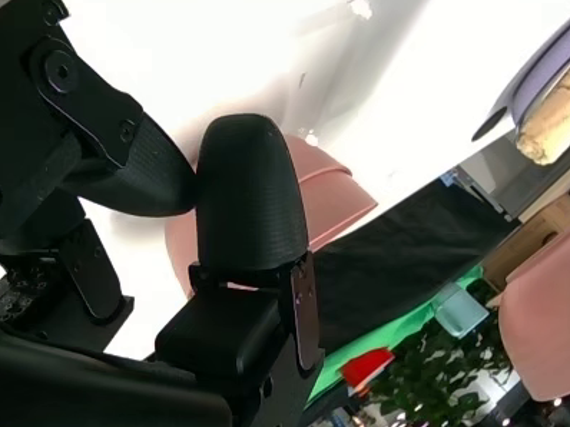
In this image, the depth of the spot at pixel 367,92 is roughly 43.3 centimeters.
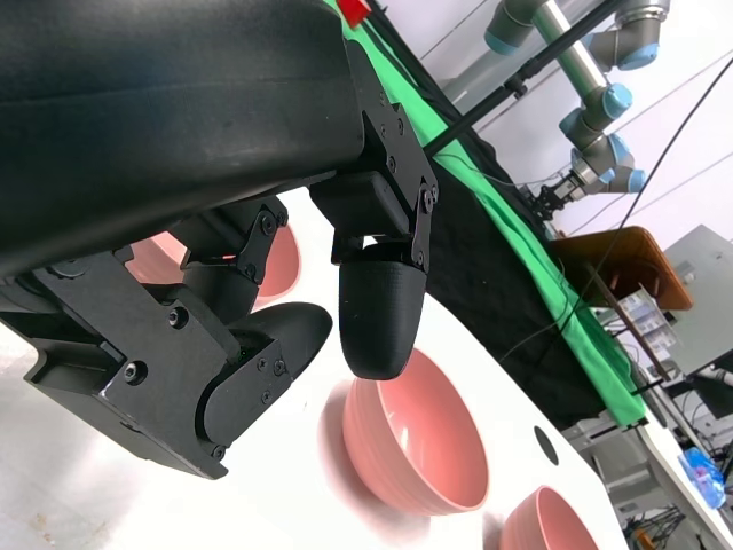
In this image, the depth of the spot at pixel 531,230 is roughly 118.6 centimeters.
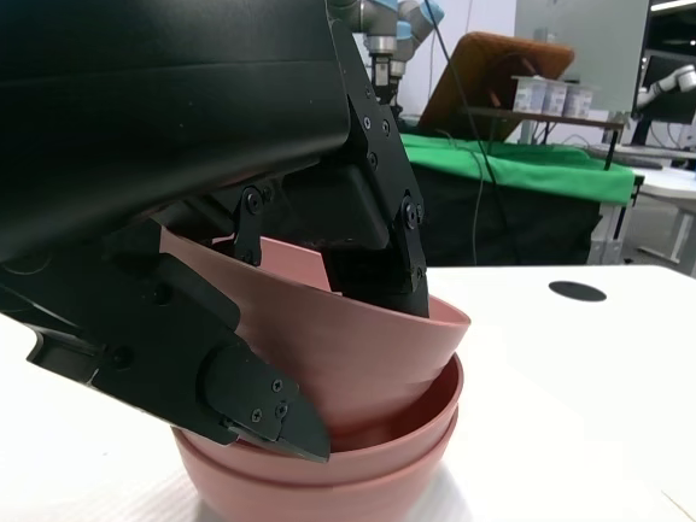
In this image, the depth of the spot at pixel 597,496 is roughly 22.8 centimeters.
